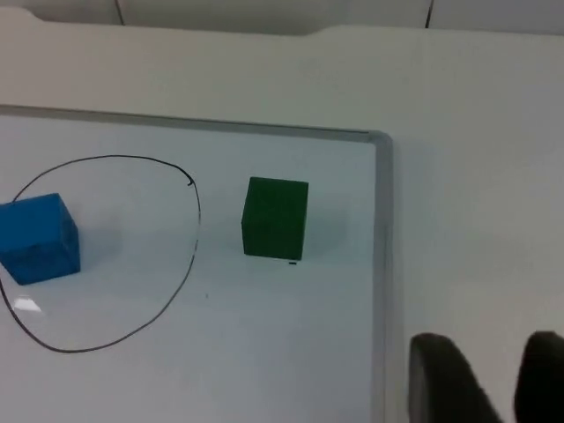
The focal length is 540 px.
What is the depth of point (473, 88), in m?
0.584
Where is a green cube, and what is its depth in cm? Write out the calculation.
Position in the image: (275, 218)
Edge pixels: (270, 256), (278, 179)
Apparent span = sqrt((278 - 270)^2 + (256 - 179)^2) = 77 px
True span ≈ 6.5 cm
Depth = focal length * true span / apparent span = 540 * 6.5 / 77 = 45.6 cm
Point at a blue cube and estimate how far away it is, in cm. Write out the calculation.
Position in the image: (37, 238)
Edge pixels: (29, 199), (46, 280)
Apparent span = sqrt((46 - 29)^2 + (280 - 199)^2) = 83 px
True span ≈ 6.7 cm
Depth = focal length * true span / apparent span = 540 * 6.7 / 83 = 43.6 cm
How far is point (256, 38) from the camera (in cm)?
65.2
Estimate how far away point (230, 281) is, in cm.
44.1
